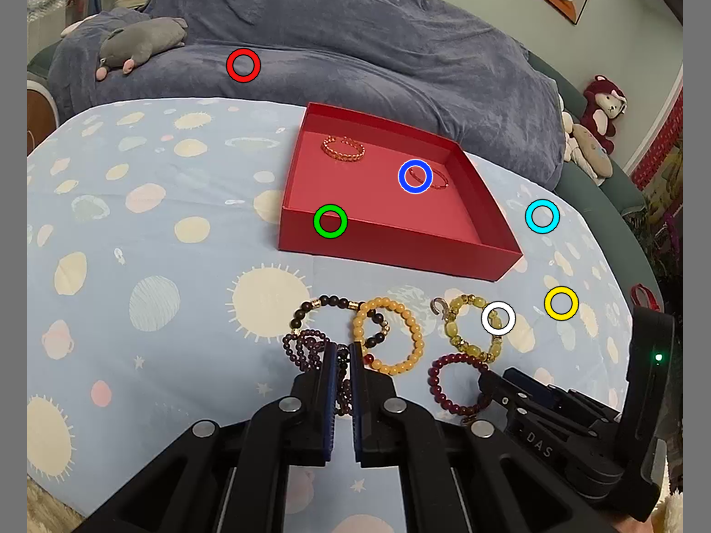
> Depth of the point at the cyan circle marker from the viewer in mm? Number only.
469
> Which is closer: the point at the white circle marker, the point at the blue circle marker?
point at the white circle marker
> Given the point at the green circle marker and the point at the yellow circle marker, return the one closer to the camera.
point at the green circle marker
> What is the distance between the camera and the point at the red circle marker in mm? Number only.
702
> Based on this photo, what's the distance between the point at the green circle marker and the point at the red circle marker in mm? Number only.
872
